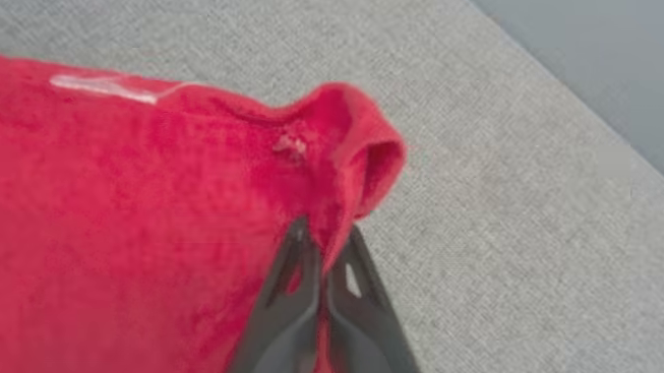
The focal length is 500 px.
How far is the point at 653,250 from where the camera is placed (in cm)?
23.4

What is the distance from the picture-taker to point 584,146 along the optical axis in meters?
0.245

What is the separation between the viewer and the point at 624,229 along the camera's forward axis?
0.765 ft

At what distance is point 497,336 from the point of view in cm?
19.2

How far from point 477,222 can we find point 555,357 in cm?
5.9

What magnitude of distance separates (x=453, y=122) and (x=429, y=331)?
91mm

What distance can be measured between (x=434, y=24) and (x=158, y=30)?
0.421ft

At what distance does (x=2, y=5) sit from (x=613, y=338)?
27.2 centimetres

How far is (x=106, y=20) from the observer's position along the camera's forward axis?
186mm

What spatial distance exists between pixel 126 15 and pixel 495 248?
173mm

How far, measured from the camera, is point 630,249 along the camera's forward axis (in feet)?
0.754

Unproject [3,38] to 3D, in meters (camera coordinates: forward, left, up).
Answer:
(0.173, 0.119, 0.054)

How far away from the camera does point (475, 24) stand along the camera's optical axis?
25.2 cm

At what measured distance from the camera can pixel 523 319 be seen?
198 mm

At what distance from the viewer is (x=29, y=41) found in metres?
0.175

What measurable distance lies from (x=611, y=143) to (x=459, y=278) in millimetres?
121

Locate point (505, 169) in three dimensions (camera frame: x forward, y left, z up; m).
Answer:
(0.222, -0.075, 0.007)

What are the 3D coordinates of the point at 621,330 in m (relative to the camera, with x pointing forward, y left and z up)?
(0.212, -0.120, -0.060)
